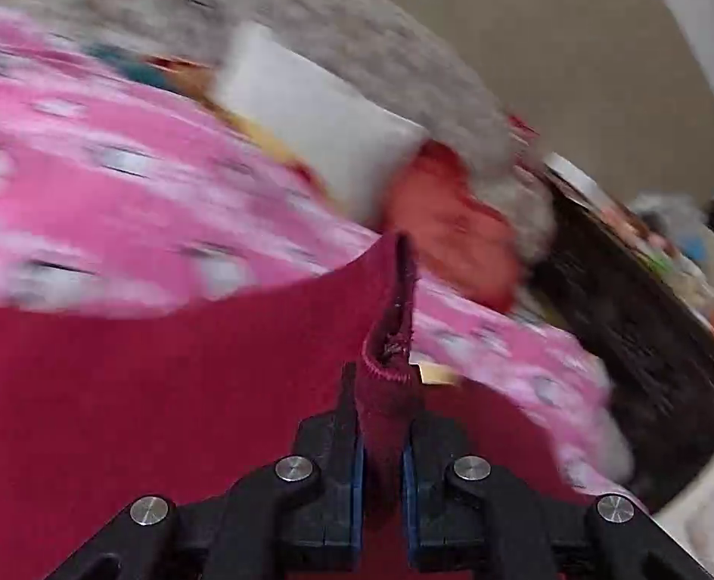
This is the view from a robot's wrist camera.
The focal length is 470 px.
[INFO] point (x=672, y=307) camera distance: 1.015 meters
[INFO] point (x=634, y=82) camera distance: 1.359 meters
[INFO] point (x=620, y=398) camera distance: 1.067 meters
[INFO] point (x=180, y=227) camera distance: 0.288 meters
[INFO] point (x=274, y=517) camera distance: 0.069 meters
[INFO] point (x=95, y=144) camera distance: 0.289 meters
